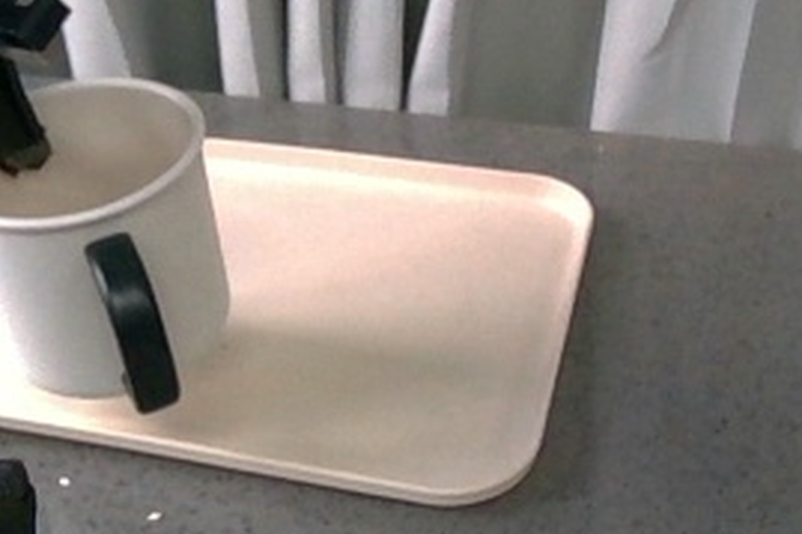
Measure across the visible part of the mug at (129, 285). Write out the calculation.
Physical span ≈ 12.7 cm
Endpoints: (39, 94), (181, 393)
Span in pixels = √((181 − 39)² + (393 − 94)²) = 331 px
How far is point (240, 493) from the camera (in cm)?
43.3
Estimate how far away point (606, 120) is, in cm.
66.3
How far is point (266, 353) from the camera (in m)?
0.499
